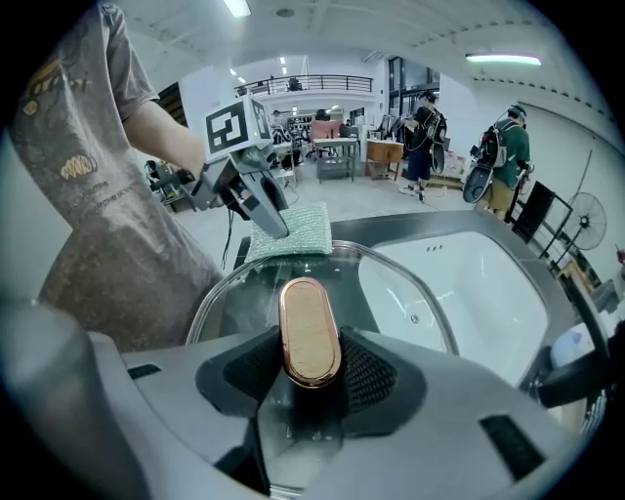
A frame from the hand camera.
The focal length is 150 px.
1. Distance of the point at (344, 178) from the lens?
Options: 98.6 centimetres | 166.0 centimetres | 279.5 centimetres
279.5 centimetres
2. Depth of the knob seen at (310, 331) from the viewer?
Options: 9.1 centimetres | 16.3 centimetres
9.1 centimetres
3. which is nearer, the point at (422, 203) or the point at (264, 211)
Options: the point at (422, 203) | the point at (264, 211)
the point at (264, 211)
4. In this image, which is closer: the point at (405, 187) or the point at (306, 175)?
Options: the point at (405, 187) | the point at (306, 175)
the point at (405, 187)
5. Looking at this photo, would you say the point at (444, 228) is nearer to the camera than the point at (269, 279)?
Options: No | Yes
No
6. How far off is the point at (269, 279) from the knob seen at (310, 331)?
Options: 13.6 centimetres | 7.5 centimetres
13.6 centimetres
